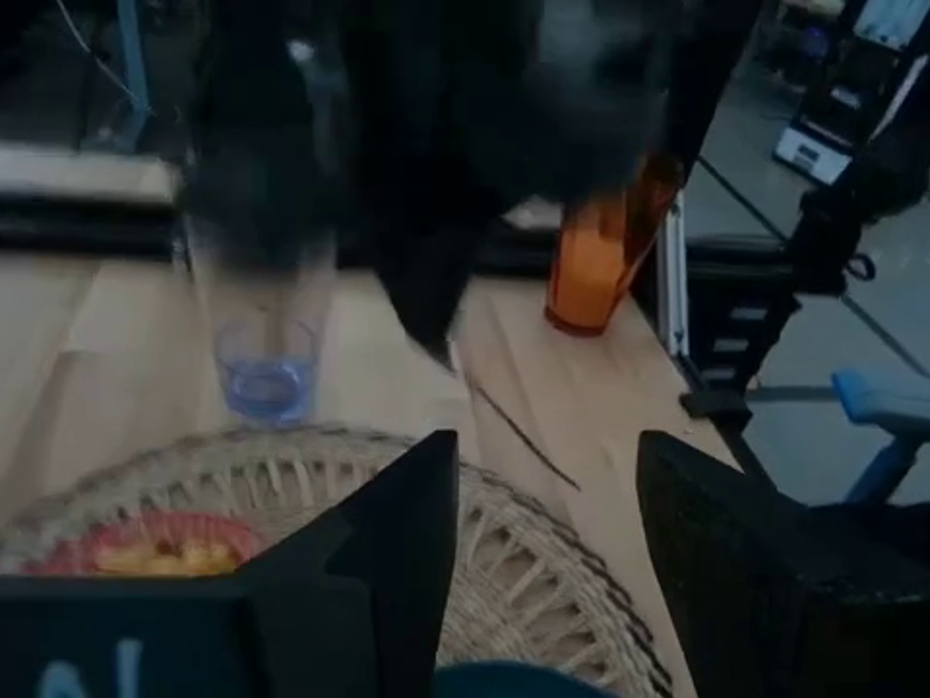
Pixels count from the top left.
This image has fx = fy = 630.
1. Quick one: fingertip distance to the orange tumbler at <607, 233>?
Around 41.9 cm to the orange tumbler at <607, 233>.
